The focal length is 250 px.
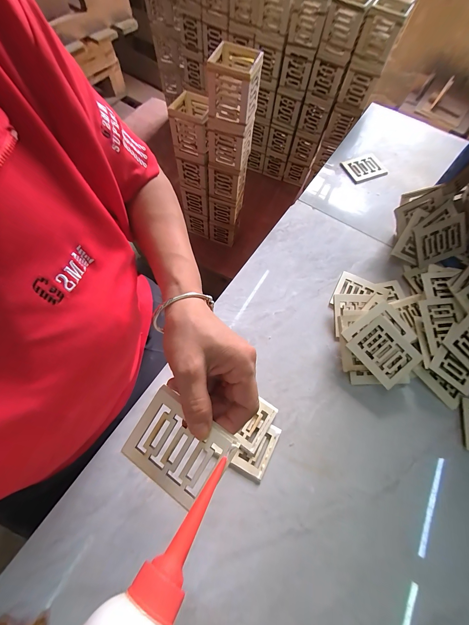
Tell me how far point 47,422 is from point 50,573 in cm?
21.8

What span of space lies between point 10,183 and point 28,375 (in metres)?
0.13

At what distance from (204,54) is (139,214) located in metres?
0.67

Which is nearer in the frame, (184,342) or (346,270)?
(184,342)

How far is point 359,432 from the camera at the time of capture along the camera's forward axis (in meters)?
0.34

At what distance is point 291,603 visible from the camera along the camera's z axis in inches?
10.67

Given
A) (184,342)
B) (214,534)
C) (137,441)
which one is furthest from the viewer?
(214,534)

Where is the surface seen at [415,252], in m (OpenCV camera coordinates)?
(0.312, -0.103, 0.425)

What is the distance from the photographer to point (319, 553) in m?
0.28

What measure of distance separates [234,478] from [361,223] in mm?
479

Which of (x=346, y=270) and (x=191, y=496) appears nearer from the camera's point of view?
(x=191, y=496)

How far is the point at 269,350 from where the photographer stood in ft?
1.22

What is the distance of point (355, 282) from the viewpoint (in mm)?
414

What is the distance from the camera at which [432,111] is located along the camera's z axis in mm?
1293

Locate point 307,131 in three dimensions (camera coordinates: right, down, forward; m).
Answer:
(0.198, -0.491, 0.665)

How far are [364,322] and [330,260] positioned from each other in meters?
0.14

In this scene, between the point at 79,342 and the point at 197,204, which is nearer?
the point at 79,342

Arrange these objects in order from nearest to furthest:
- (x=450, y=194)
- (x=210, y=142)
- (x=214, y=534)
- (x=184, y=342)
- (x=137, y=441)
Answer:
(x=184, y=342)
(x=137, y=441)
(x=214, y=534)
(x=450, y=194)
(x=210, y=142)

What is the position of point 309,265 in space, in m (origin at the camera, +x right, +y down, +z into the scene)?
(0.133, -0.084, 0.437)

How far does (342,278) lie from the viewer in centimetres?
42.1

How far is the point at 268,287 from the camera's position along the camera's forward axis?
41.7 cm

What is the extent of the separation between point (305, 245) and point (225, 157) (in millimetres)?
238

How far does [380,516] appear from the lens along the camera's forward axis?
0.986ft
